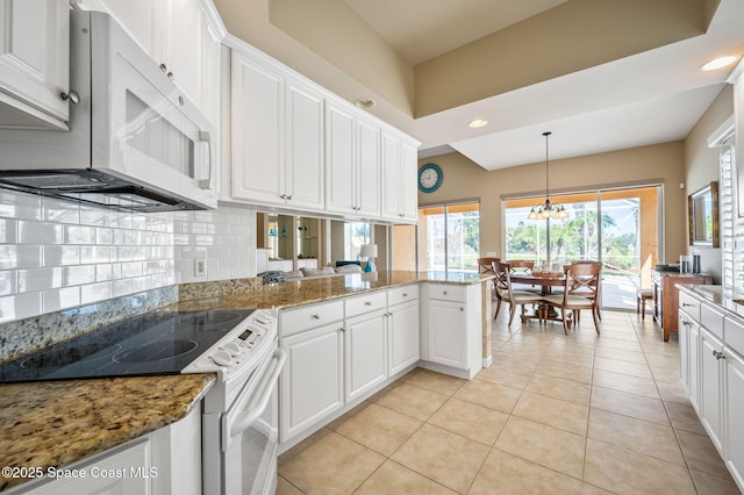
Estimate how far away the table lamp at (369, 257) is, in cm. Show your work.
Opposite edges: (368, 243), (368, 272)
Real size ≈ 37.0 cm
Size in the image = 272 - 243 = 29 px
Focal length ≈ 300 px
Depth = focal length · real size / size in the image = 300 · 37.0 / 29 = 382.8 cm
